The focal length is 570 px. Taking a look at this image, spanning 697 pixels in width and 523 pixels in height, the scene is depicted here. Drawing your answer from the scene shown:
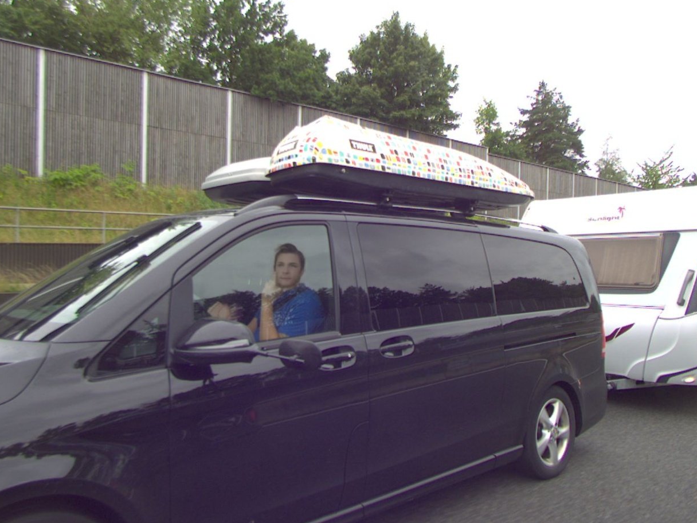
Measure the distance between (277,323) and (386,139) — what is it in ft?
4.82

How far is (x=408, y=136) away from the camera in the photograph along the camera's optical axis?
352 centimetres

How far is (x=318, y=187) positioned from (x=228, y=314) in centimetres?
144

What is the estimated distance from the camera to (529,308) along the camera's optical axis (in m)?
4.00

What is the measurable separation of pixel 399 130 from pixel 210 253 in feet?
5.09

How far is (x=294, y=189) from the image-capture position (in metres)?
4.13

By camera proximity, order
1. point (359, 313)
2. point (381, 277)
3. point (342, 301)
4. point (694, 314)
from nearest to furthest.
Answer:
point (342, 301)
point (359, 313)
point (381, 277)
point (694, 314)

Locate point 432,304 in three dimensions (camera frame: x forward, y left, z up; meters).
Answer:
(3.26, -0.48, -0.24)

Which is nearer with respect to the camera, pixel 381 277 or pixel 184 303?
pixel 184 303

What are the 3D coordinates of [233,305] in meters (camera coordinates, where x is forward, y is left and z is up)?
(2.75, 0.56, -0.21)

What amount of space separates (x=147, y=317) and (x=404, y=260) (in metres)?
1.48

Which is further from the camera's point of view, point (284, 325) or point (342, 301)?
point (284, 325)

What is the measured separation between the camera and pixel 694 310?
586 cm

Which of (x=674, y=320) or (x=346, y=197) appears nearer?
(x=346, y=197)

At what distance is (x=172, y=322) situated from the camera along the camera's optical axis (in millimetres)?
2953

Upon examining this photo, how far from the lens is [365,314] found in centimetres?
336

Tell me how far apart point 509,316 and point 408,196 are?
990 millimetres

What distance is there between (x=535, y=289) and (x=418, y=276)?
107 cm

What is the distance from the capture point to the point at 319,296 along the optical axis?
2926 mm

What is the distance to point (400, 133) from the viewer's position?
3395mm

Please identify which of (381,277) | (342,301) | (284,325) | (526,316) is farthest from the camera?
(284,325)

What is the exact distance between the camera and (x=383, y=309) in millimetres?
3327

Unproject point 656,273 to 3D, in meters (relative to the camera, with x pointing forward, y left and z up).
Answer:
(6.37, -3.43, -0.13)
